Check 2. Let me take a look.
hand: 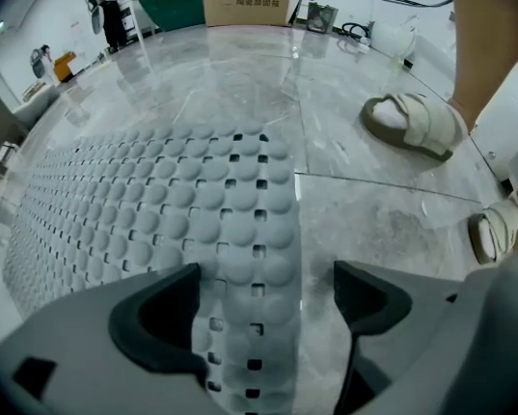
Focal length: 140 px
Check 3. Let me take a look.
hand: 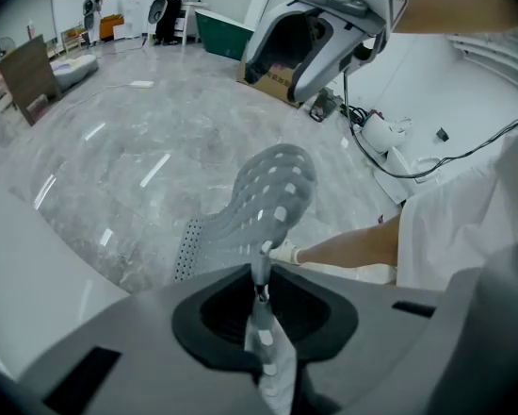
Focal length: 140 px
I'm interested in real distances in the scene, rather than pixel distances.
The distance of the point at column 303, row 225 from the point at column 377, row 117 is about 2553 mm.
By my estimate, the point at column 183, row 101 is 946 mm from the camera.
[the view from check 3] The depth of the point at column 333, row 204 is 1017 mm.
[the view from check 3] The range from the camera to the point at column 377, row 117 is 1731 mm.
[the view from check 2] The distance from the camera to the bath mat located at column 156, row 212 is 119 mm.
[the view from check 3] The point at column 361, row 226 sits 1038 mm from the camera.
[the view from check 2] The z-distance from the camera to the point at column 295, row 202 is 127 mm.
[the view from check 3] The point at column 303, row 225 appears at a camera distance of 851 mm.
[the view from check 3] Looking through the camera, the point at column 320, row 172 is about 1113 mm away.
